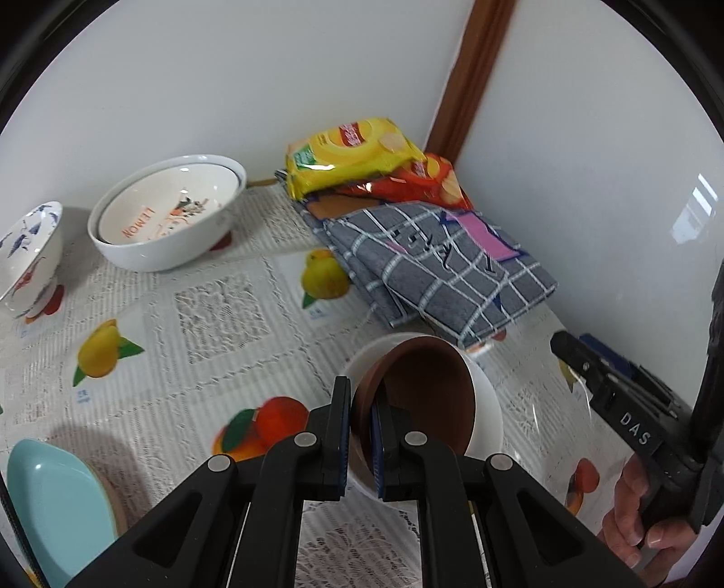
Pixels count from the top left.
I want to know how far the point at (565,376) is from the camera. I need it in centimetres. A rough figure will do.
The camera is 28 centimetres from the point at (565,376).

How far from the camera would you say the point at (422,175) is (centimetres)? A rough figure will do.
36 centimetres.

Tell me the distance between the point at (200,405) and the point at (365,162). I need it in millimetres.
324 millimetres

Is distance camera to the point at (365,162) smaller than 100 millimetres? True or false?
false

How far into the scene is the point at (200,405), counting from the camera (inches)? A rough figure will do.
Maybe 7 inches.

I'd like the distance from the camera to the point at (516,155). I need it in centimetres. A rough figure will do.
That's 40 centimetres.

